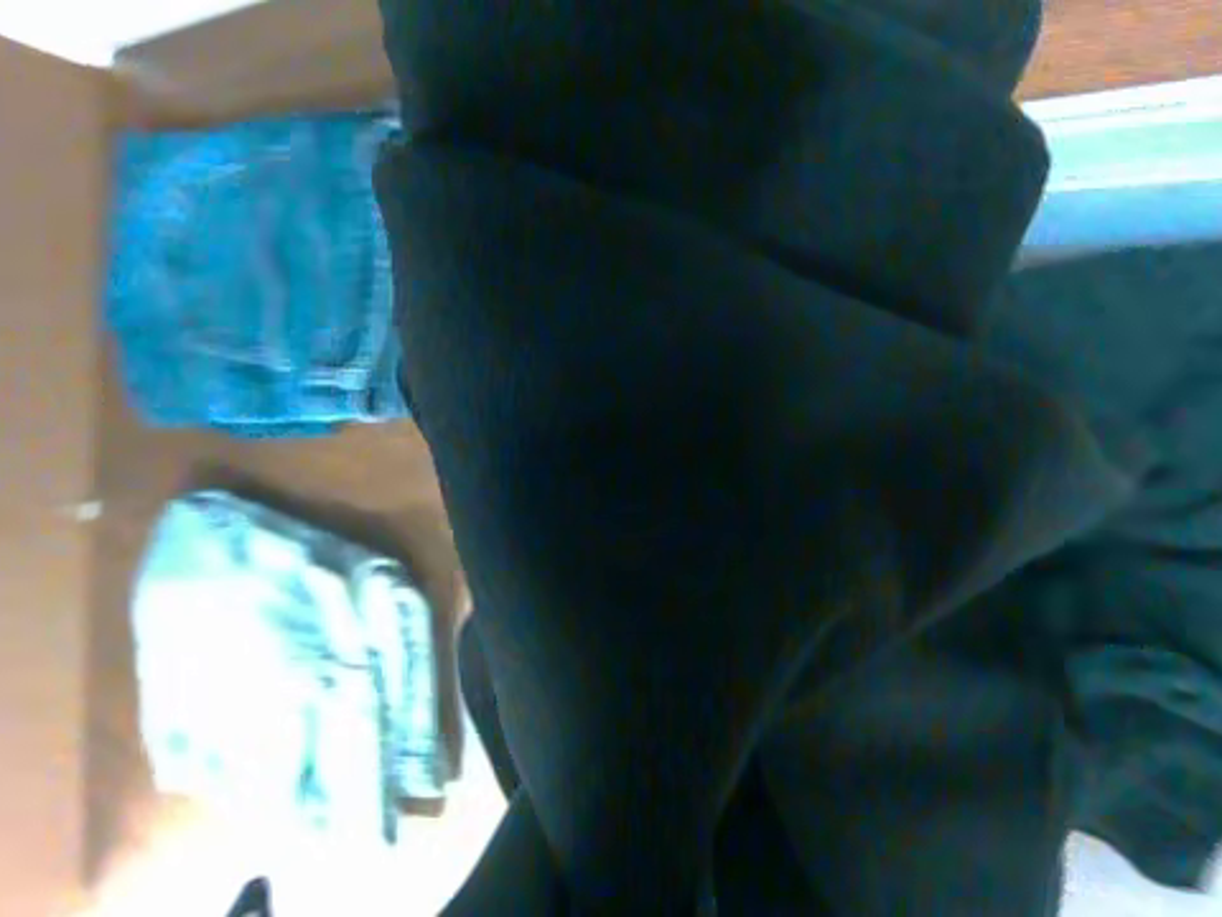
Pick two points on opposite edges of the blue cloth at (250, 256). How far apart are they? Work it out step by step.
True size ≈ 21.9 cm
Edge pixels: (245, 123), (259, 436)
Size in the image = √((259 - 245)² + (436 - 123)²) = 313 px
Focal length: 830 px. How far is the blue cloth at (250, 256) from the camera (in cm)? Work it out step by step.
Depth = focal length × true size / size in the image = 830 × 21.9 / 313 = 58.1 cm
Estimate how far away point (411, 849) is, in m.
0.554
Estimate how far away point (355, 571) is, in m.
0.537
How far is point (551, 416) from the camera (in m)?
0.094
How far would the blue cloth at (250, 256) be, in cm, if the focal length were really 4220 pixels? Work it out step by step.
Depth = focal length × true size / size in the image = 4220 × 21.9 / 313 = 295.3 cm
